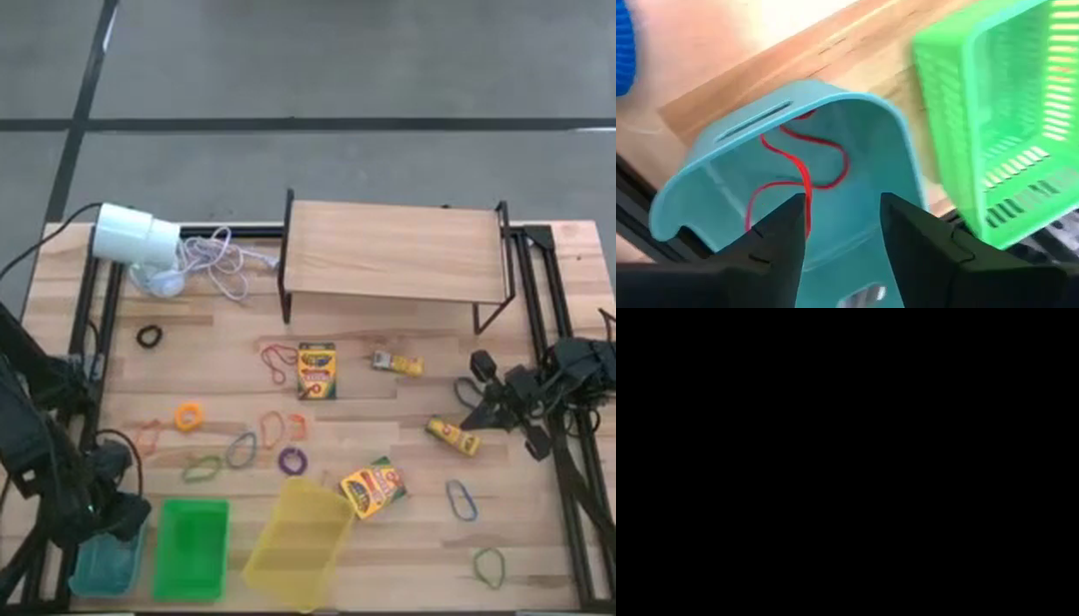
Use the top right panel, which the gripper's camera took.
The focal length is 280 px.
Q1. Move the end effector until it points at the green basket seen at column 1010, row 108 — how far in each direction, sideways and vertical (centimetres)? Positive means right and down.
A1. 13.0, -1.6

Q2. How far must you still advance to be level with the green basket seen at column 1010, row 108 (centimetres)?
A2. 11.1

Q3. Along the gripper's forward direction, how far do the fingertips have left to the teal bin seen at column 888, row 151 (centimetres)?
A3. 3.5

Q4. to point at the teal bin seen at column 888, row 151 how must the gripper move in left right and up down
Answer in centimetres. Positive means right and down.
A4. 2.3, -0.9

